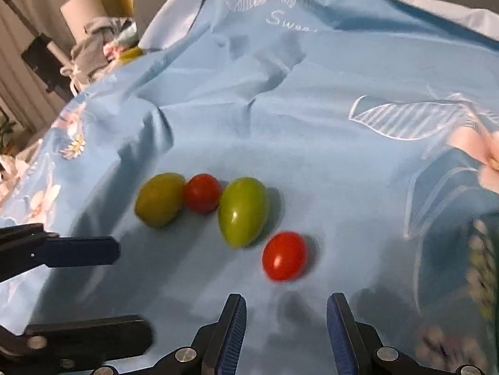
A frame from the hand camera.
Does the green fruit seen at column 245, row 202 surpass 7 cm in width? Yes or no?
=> no
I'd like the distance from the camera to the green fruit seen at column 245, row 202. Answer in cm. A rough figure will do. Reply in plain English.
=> Close to 17 cm.
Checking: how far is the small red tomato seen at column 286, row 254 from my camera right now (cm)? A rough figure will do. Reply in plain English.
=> Looks like 15 cm.
